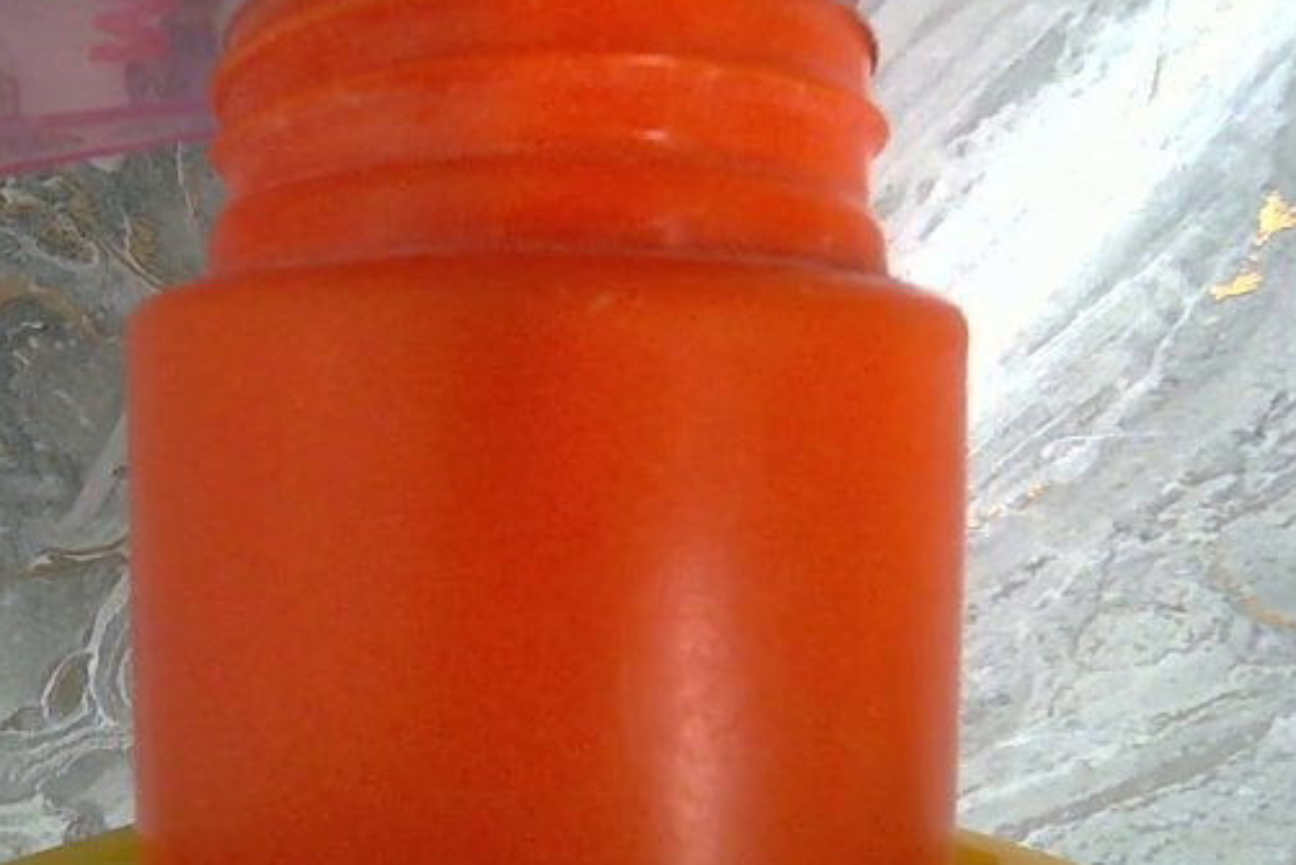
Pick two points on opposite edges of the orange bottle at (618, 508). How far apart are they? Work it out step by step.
Physical size ≈ 5.1 cm
Opposite edges: (135, 508), (964, 508)
Size in the image = 964 - 135 = 829 px
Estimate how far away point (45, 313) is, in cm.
12.2
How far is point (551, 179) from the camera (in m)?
0.06
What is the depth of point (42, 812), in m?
0.17
